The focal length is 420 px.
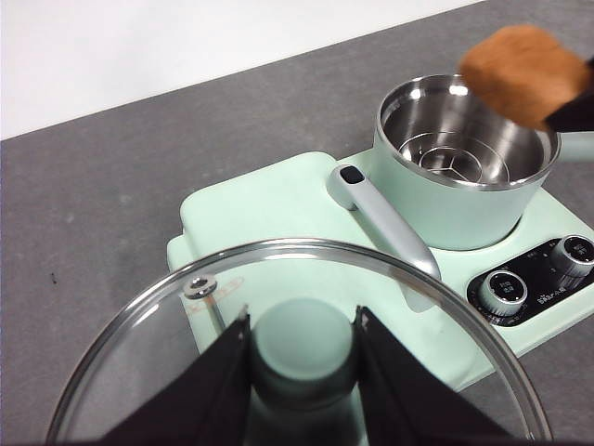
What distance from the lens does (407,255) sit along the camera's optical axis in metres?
0.309

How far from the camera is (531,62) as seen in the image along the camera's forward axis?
250 millimetres

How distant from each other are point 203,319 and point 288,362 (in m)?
0.086

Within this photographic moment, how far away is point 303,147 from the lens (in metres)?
0.576

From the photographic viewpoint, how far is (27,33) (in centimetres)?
52.8

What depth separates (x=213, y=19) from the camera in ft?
2.050

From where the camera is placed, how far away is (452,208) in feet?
1.150

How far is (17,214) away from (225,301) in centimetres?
45.4

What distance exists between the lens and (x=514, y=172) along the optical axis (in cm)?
40.9

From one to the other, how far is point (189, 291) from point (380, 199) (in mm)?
200

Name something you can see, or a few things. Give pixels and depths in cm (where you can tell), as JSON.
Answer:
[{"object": "pot", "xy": [459, 157], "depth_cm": 44.6}, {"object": "glass lid", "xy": [167, 344]}]

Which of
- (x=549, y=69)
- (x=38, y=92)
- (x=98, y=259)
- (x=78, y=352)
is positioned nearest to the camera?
(x=549, y=69)

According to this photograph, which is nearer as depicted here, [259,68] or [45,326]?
[45,326]

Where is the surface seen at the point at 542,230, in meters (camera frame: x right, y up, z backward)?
(0.228, -0.007, -0.406)

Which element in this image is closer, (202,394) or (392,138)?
(202,394)

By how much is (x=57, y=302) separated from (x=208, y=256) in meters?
0.326

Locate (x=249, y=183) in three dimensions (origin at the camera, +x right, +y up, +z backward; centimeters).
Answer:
(-5.4, 4.0, -41.7)

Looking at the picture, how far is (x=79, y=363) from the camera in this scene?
0.153 m
